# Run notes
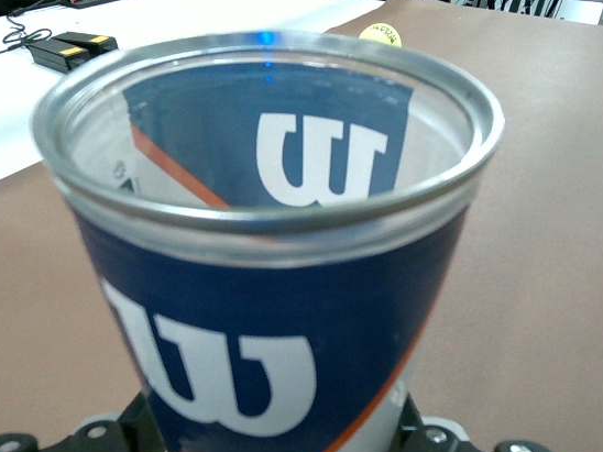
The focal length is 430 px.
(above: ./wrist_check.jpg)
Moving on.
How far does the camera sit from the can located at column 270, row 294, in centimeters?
The depth is 7 centimetres.
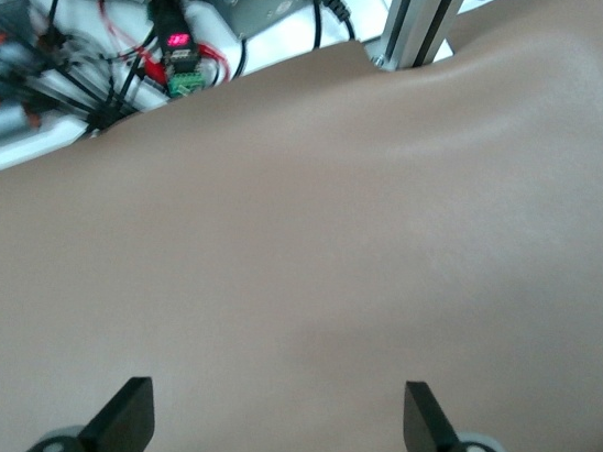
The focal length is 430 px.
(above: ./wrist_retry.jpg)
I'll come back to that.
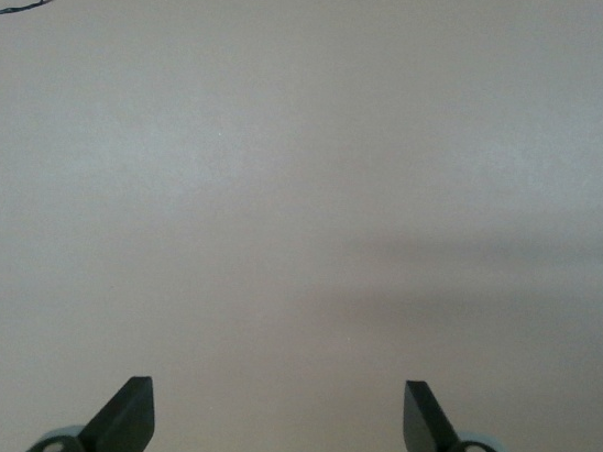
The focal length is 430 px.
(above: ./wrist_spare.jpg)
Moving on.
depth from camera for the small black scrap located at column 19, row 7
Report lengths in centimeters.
Depth: 59 centimetres.
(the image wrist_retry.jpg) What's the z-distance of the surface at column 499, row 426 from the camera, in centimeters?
It's about 33 centimetres away.
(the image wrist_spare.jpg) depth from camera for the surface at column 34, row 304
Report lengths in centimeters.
It's about 62 centimetres away.
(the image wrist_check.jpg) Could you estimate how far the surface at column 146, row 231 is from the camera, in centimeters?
Approximately 7 centimetres.
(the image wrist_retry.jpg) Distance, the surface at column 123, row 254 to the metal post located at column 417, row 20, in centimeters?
Around 31 centimetres, point to point.
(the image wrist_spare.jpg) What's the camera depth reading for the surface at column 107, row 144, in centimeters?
61 centimetres.
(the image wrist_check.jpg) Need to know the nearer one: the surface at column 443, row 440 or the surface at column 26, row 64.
That would be the surface at column 443, row 440.
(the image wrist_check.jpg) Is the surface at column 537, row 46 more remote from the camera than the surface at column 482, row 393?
Yes
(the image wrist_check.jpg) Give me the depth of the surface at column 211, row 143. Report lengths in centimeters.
Roughly 13 centimetres.
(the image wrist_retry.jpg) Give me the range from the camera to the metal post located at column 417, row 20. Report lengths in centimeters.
That's 34 centimetres.
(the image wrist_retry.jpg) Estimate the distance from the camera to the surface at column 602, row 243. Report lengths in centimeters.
37 centimetres or so.
